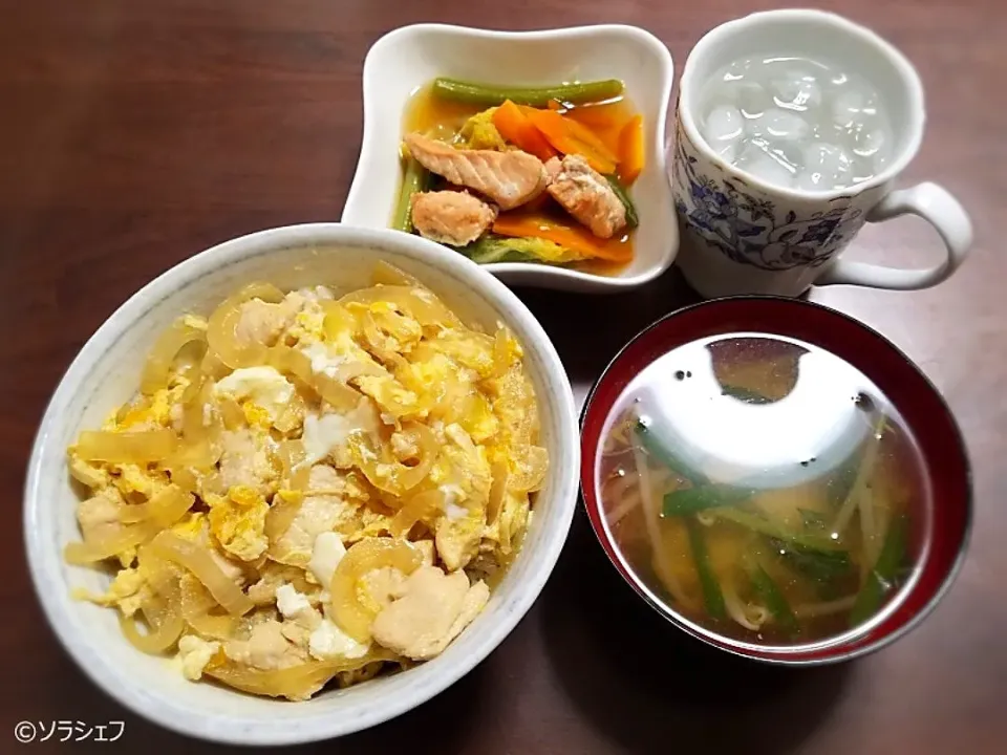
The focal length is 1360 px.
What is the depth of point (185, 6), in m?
0.530
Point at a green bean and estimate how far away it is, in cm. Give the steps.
Pixel: (526, 92)
Edges: (433, 92), (620, 92)
Span in the image = 620 - 433 = 187 px
Actual span: about 6.7 cm
Distance from the camera = focal length * actual span / span in the image = 1360 * 6.7 / 187 = 48.7 cm
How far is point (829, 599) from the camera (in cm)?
40.4
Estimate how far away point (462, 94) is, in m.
0.491
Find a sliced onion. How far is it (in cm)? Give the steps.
Pixel: (291, 674)
Edges: (207, 674), (393, 658)
Span in the image = sqrt((393 - 207)^2 + (674 - 658)^2) = 187 px
Actual span: about 4.8 cm
Distance from the camera = focal length * actual span / span in the image = 1360 * 4.8 / 187 = 34.9 cm
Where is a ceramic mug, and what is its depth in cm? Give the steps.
Pixel: (794, 218)
Edges: (794, 11), (802, 292)
Span in the image = sqrt((802 - 794)^2 + (292 - 11)^2) = 281 px
Actual span: about 8.8 cm
Distance from the camera = focal length * actual span / span in the image = 1360 * 8.8 / 281 = 42.6 cm
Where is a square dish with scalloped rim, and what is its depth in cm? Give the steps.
Pixel: (521, 68)
Edges: (364, 81), (663, 163)
Span in the image = sqrt((663 - 364)^2 + (163 - 81)^2) = 310 px
Actual span: about 11.0 cm
Distance from the camera = focal length * actual span / span in the image = 1360 * 11.0 / 310 = 48.3 cm
